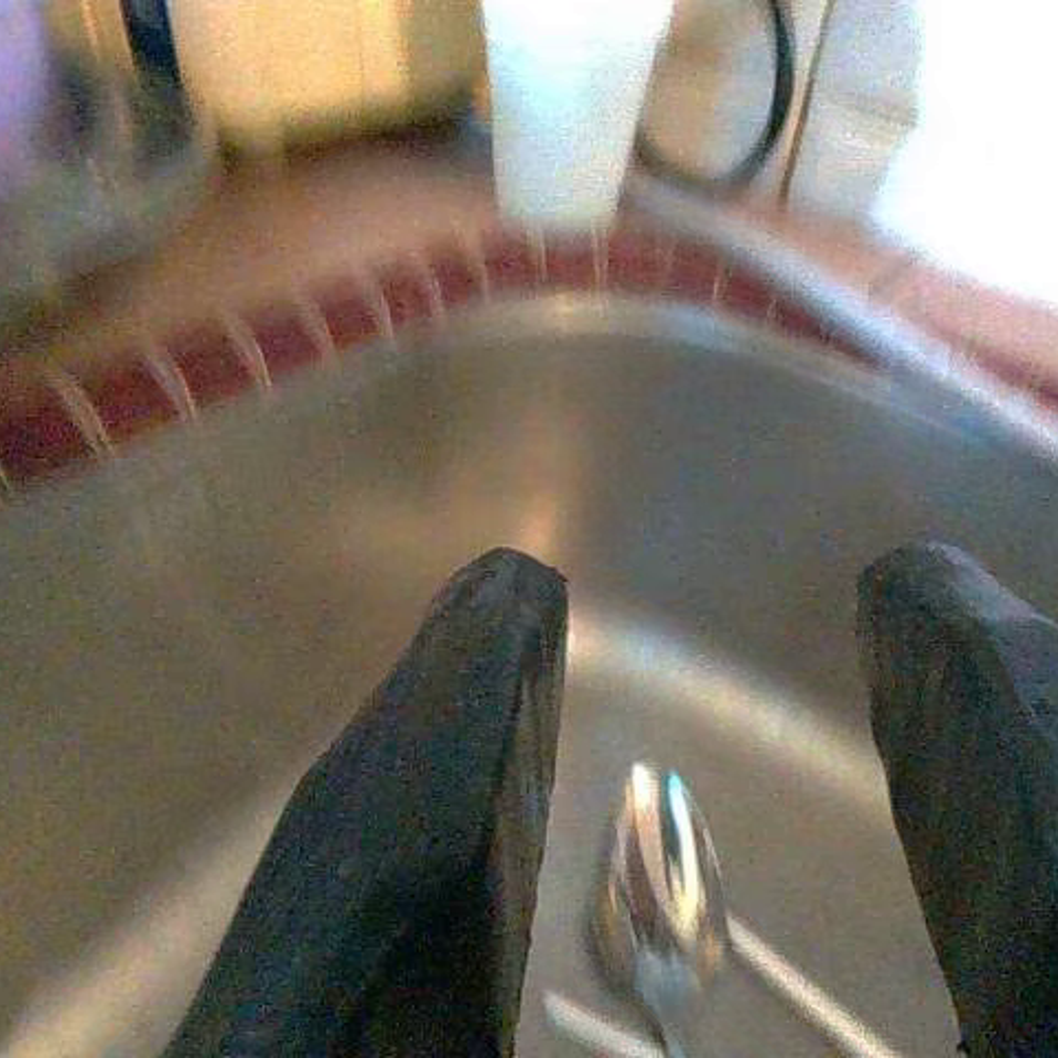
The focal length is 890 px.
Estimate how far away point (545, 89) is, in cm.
24.5
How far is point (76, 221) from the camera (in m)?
0.17
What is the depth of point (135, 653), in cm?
19.9
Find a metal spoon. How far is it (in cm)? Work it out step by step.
Position in the image: (660, 915)
Endpoints: (598, 896), (725, 926)
Span in pixels = sqrt((725 - 598)^2 + (926 - 896)^2) = 130 px
Actual span: about 4.0 cm
Distance from the camera = focal length * actual span / span in pixels = 890 * 4.0 / 130 = 27.4 cm
